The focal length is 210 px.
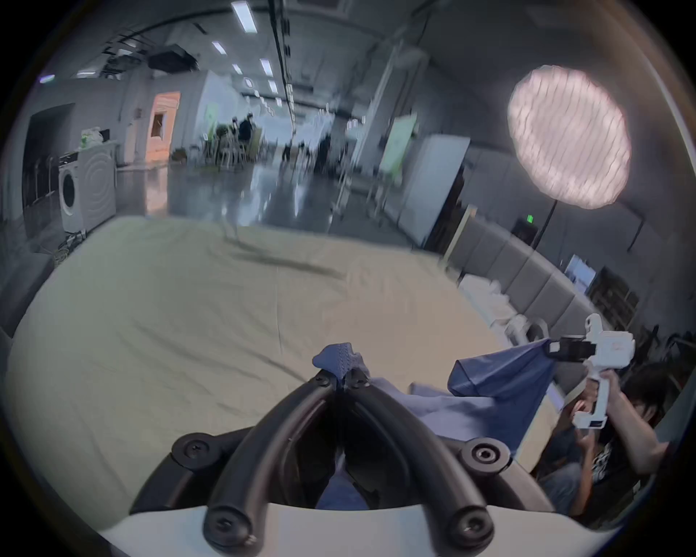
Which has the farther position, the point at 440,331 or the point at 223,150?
the point at 223,150

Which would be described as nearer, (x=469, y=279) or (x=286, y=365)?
(x=286, y=365)

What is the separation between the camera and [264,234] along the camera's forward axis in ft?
2.555

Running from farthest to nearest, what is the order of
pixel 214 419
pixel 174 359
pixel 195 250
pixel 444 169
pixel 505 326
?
pixel 444 169 → pixel 505 326 → pixel 195 250 → pixel 174 359 → pixel 214 419

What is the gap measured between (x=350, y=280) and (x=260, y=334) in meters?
0.366

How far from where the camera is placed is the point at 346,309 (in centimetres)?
56.5

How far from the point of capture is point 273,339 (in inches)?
16.00

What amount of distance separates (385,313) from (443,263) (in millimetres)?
788

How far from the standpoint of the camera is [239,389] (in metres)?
0.292

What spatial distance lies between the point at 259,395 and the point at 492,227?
1302 millimetres

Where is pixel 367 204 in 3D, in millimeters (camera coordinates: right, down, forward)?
(450, -1726, 4510)

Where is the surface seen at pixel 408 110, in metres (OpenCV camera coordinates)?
(1.780, -5.005, 4.571)

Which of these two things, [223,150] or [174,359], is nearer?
[174,359]

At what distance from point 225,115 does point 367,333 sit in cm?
705.0

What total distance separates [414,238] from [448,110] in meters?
5.498

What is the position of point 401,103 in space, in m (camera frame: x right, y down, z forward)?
(1.554, -5.135, 4.426)

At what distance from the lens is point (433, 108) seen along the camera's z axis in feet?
15.167

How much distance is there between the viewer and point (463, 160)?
2211mm

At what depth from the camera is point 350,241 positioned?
97.5cm

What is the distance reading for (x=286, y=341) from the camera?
0.413 metres

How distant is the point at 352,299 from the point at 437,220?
2.660 metres

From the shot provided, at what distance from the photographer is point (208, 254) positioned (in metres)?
0.560

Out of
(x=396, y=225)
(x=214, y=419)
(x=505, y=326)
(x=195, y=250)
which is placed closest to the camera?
(x=214, y=419)
